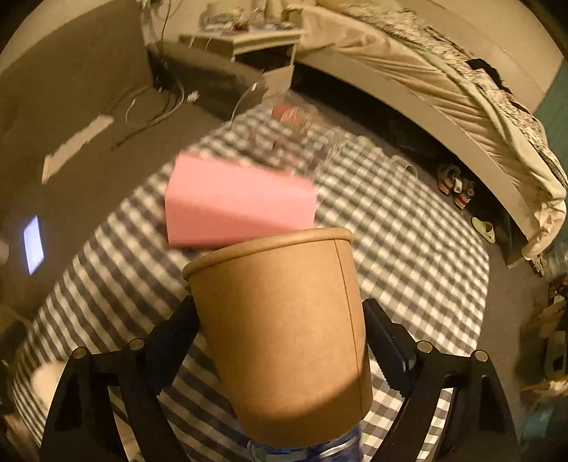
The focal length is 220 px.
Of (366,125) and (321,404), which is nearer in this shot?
(321,404)

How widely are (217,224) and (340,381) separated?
0.360ft

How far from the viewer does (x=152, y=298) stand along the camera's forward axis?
145 mm

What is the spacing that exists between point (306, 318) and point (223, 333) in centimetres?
3.4

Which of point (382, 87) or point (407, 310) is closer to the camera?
point (407, 310)

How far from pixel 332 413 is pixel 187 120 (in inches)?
26.84

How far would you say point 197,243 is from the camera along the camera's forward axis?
0.469ft

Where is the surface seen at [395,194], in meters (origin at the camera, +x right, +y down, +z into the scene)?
(0.125, -0.041, 0.229)

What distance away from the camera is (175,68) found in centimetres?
55.0

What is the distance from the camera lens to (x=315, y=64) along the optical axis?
38.30 inches

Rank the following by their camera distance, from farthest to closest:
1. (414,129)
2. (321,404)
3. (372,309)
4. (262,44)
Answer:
(414,129) → (262,44) → (372,309) → (321,404)

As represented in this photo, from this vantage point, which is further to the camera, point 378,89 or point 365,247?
point 378,89

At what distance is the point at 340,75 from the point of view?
94.2 centimetres

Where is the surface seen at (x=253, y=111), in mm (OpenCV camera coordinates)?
(-38, -155, 261)

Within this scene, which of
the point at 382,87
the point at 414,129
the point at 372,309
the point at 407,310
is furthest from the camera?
the point at 414,129

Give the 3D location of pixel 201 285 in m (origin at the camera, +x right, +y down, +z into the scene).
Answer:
(-0.034, 0.022, 0.087)

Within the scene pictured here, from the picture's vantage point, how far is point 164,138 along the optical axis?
504 millimetres

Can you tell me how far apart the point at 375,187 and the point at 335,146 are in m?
0.075

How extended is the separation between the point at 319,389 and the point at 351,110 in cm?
145.2

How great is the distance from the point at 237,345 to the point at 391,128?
1359 millimetres

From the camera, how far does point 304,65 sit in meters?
1.148

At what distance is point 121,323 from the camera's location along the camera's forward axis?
0.130 metres

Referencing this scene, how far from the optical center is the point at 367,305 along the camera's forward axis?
0.099 metres
